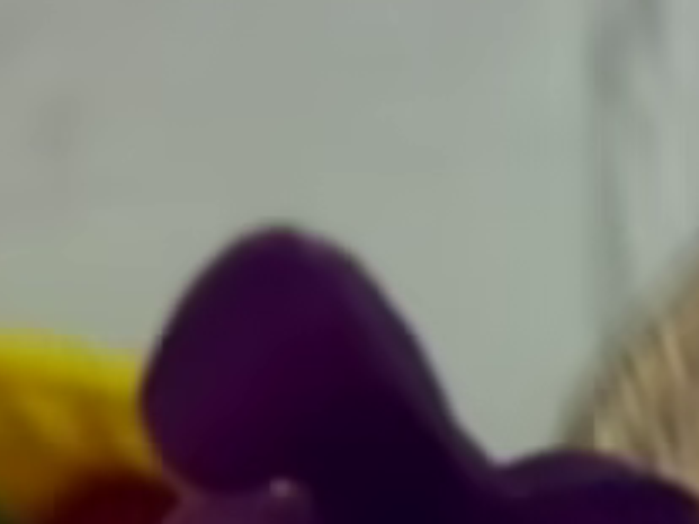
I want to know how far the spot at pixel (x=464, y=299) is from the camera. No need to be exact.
I'd say 0.42 m.
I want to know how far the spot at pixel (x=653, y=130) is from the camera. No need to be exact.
I'd say 0.44 m.
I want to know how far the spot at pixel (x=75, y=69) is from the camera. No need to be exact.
I'd say 0.45 m.
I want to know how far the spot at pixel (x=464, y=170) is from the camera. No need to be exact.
I'd say 0.44 m.
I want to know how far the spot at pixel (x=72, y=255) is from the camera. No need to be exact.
I'd say 0.43 m.
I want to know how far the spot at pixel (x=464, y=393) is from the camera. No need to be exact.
I'd say 0.41 m.
